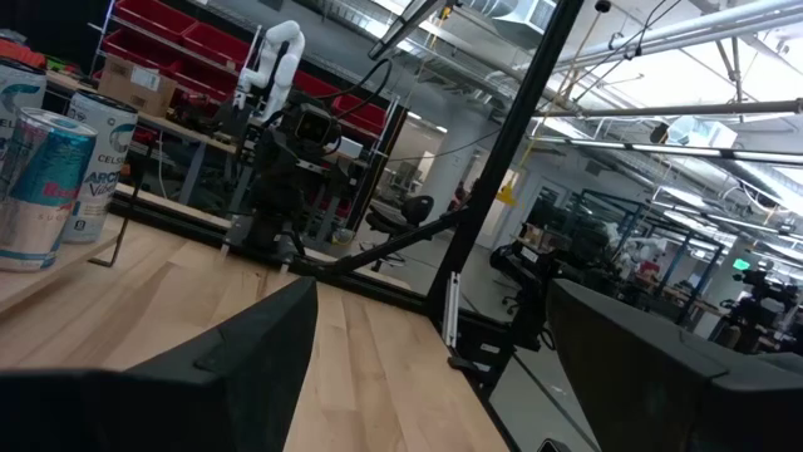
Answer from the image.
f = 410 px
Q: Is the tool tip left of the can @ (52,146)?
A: Nope
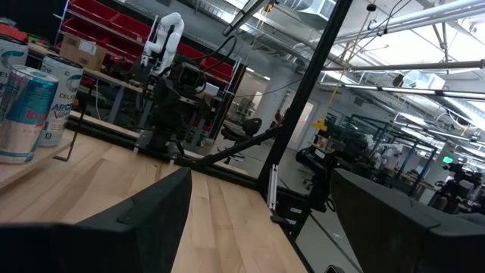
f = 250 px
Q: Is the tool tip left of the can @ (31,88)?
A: Nope
